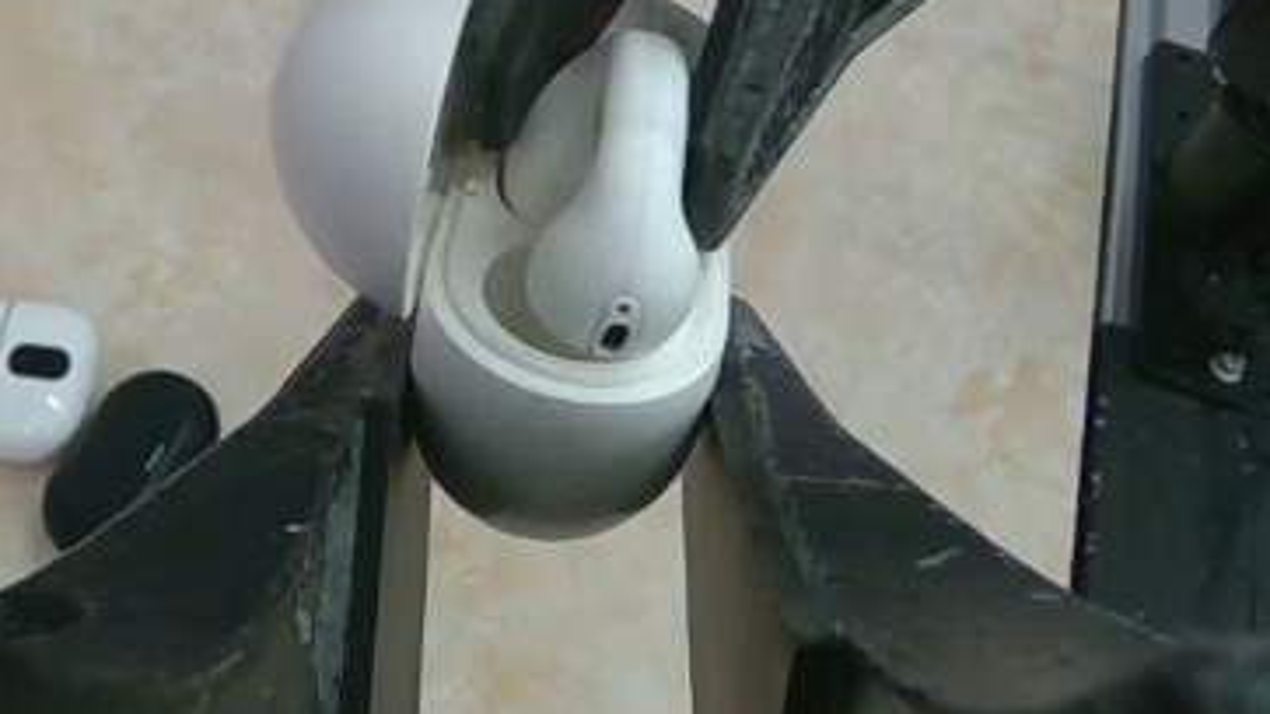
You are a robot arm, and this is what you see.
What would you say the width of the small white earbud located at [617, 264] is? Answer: The true width of the small white earbud located at [617, 264] is 14 millimeters.
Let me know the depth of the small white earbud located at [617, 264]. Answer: In camera coordinates, the small white earbud located at [617, 264] has a depth of 111 millimeters.
